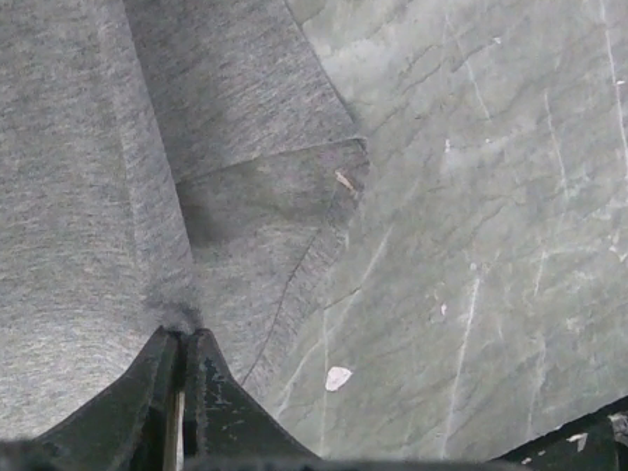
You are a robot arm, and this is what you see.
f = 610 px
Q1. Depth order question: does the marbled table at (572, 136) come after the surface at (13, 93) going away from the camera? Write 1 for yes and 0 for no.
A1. 1

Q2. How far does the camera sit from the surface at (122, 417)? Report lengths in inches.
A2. Its depth is about 3.3 in.

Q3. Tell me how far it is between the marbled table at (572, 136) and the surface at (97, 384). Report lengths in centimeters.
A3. Just about 17.0 cm.

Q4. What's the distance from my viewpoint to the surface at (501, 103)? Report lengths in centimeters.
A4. The surface at (501, 103) sits about 19.4 cm away.

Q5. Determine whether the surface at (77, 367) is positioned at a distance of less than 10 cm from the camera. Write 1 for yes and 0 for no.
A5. 0

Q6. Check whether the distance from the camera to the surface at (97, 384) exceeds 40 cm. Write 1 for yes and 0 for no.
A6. 0

